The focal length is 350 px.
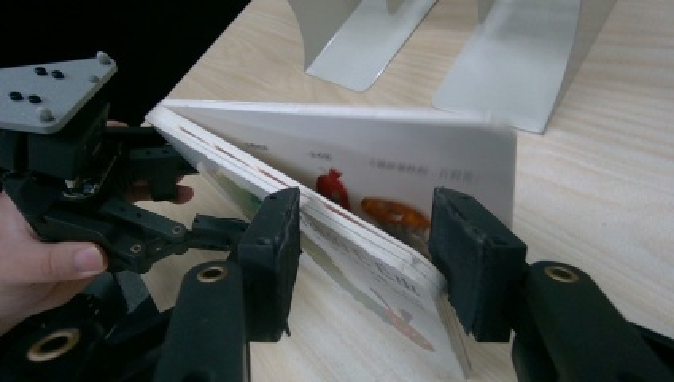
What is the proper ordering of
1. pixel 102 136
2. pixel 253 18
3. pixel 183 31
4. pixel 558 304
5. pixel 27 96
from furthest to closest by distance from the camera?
pixel 183 31 > pixel 253 18 > pixel 102 136 > pixel 27 96 > pixel 558 304

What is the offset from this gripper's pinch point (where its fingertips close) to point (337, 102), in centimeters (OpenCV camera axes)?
(-0.7, -8.7, 20.3)

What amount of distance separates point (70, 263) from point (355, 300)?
0.529 ft

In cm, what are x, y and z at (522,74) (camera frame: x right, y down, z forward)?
(13.3, -8.4, 24.6)

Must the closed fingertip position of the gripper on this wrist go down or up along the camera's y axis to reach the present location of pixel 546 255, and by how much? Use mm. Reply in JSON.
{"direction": "down", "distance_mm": 29}

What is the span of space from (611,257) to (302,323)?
184 mm

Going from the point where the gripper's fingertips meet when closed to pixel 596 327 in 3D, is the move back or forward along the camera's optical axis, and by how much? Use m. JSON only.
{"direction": "back", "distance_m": 0.059}

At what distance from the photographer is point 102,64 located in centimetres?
18.1

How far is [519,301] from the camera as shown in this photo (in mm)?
69

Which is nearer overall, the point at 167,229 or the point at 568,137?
the point at 167,229

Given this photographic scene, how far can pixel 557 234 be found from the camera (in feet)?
0.634

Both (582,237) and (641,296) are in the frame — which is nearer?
(641,296)

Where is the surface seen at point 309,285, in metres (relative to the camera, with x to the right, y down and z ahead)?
(-0.019, 0.068, 0.246)

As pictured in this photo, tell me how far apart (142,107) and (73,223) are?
0.415 meters

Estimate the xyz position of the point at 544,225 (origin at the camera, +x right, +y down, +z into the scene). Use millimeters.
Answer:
(120, 20, 198)

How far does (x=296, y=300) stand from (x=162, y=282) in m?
0.143

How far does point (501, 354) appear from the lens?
18.0cm

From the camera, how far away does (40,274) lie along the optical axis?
0.179 m

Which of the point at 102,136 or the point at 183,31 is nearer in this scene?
the point at 102,136

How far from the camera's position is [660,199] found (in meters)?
0.180

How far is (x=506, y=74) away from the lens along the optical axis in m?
0.251

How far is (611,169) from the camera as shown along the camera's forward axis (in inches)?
7.69

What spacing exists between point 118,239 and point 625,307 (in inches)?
10.19

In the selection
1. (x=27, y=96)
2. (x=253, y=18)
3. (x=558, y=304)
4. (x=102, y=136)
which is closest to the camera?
(x=558, y=304)

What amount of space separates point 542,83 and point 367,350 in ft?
0.696

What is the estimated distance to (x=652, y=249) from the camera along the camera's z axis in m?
0.172

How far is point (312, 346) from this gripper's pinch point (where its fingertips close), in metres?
0.150
